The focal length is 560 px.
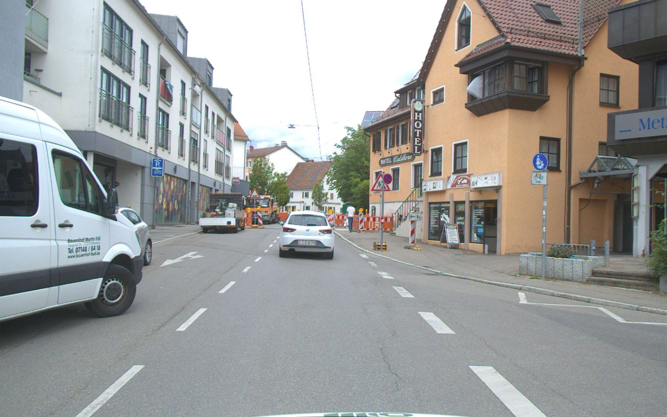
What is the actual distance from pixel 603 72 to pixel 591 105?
1535mm

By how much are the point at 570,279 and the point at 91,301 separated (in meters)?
10.6

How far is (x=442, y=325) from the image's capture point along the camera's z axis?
25.0ft

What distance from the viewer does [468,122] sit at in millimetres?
24482

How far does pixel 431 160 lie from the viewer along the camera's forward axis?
27.4 meters

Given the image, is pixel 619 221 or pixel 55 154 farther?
pixel 619 221

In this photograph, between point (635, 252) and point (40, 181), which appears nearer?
point (40, 181)

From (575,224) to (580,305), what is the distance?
1356cm

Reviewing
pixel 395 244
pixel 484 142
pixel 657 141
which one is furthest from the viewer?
pixel 395 244

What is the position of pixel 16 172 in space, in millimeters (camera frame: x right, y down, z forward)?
(-3395, -328, 5907)

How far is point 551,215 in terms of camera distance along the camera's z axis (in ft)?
73.9

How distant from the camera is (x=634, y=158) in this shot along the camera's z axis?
16.2 m

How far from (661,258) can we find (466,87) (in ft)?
47.3

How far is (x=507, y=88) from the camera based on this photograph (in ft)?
71.6

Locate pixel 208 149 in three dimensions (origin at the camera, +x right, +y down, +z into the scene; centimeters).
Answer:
(-1114, -453, 4783)

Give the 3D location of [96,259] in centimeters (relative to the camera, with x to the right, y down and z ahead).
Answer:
(-308, 65, 713)

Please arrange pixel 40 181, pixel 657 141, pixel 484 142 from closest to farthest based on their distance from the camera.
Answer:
pixel 40 181 < pixel 657 141 < pixel 484 142

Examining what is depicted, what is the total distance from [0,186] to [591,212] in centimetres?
2214

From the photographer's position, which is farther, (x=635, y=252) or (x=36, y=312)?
(x=635, y=252)

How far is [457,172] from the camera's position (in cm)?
2510

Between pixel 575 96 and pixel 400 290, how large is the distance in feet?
51.1

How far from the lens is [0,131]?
5.78 m

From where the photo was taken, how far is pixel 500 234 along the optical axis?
2212 cm
